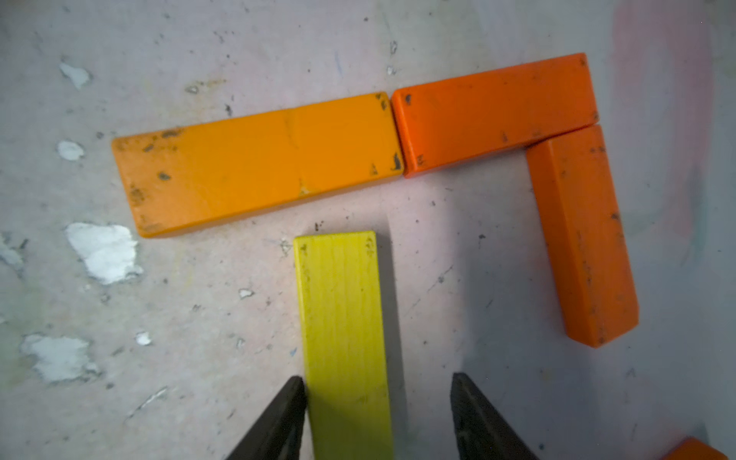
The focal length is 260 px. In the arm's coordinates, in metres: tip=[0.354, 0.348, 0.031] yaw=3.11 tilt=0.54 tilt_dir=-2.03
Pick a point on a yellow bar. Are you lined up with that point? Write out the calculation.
Yellow bar: at (342, 318)
Spot straight below the gripper: (373, 385)
Offset right in the image ≈ -0.012 m
Offset up in the image ≈ 0.025 m
Image right, in the arm's axes = (cos(yaw), sin(yaw)) = (cos(3.11), sin(3.11)) = (-1.000, 0.032)
Image up, in the arm's axes = (-sin(yaw), cos(yaw)) = (-0.032, -1.000)
Move = offset right × image right + offset up × image up = -0.012 × (-1.000, 0.032) + 0.025 × (-0.032, -1.000) = (0.011, -0.025) m
Goal = tip + move = (0.354, 0.348) + (0.011, -0.025) = (0.365, 0.323) m
Distance to move = √(0.011² + (-0.025)²) = 0.027 m
Lined up (within 0.02 m)? 0.027 ≥ 0.02, so no
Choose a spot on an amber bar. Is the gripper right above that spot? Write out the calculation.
Amber bar: at (254, 166)
Spot straight below the gripper: (373, 385)
Offset right in the image ≈ -0.041 m
Offset up in the image ≈ 0.073 m
Image right, in the arm's axes = (cos(yaw), sin(yaw)) = (cos(3.11), sin(3.11)) = (-1.000, 0.032)
Image up, in the arm's axes = (-sin(yaw), cos(yaw)) = (-0.032, -1.000)
Move = offset right × image right + offset up × image up = -0.041 × (-1.000, 0.032) + 0.073 × (-0.032, -1.000) = (0.039, -0.074) m
Goal = tip + move = (0.354, 0.348) + (0.039, -0.074) = (0.393, 0.274) m
Distance to move = √(0.039² + (-0.074)²) = 0.084 m
Lined up (within 0.02 m)? 0.084 ≥ 0.02, so no
